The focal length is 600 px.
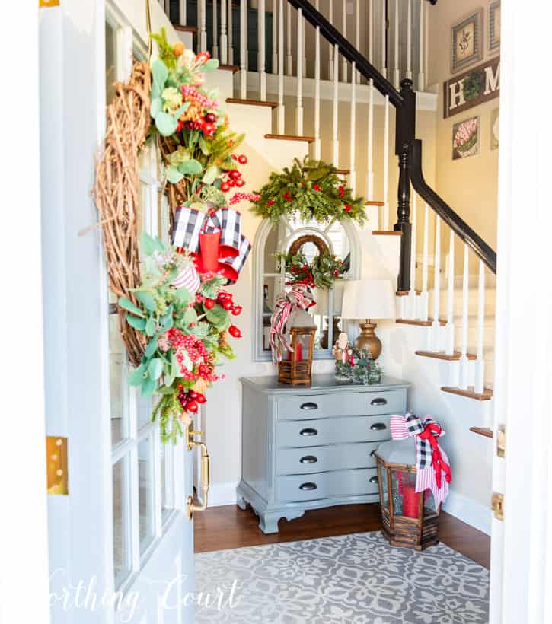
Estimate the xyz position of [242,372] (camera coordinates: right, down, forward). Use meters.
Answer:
(-0.22, 0.40, 4.01)

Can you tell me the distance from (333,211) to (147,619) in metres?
2.93

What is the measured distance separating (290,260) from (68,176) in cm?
295

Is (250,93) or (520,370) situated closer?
(520,370)

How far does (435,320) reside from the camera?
145 inches

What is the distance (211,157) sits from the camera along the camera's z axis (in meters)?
1.41

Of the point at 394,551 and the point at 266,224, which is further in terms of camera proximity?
the point at 266,224

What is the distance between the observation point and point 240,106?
12.5 ft

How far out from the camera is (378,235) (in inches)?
159

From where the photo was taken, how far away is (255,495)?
145 inches

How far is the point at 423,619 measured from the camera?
8.38 ft

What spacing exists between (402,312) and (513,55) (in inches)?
111

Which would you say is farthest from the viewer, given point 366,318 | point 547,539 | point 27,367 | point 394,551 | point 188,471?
point 366,318

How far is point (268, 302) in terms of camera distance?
4.07 meters

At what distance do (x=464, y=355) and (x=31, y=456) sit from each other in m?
2.83

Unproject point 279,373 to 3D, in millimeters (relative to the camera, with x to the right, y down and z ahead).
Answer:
(25, 397, 3893)

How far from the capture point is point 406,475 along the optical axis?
3293 millimetres

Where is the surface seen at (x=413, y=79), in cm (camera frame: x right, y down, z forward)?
(124, -210, 543)

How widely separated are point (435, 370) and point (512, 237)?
101 inches

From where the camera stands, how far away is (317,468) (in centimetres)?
365

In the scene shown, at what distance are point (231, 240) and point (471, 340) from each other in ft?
9.37

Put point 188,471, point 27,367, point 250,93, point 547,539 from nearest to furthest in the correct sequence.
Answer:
point 27,367 < point 547,539 < point 188,471 < point 250,93

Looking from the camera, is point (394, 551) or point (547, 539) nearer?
point (547, 539)
